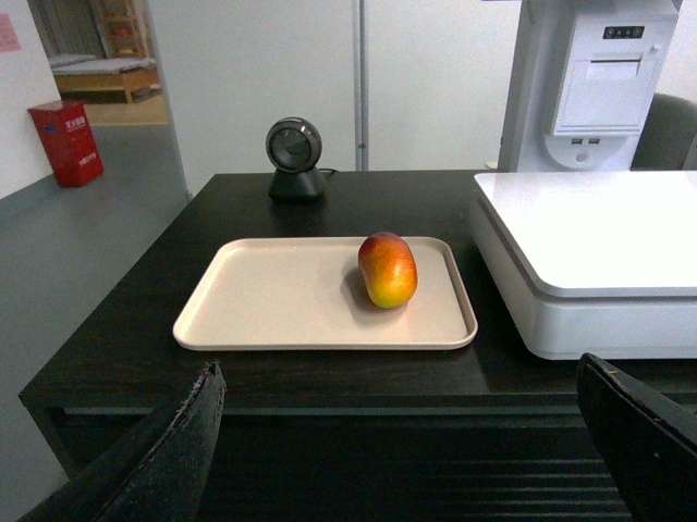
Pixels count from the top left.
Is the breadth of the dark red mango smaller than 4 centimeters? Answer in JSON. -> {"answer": false}
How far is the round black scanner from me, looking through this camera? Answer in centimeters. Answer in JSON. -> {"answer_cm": 72.3}
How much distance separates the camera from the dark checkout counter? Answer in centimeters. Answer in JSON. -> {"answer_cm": 44.5}
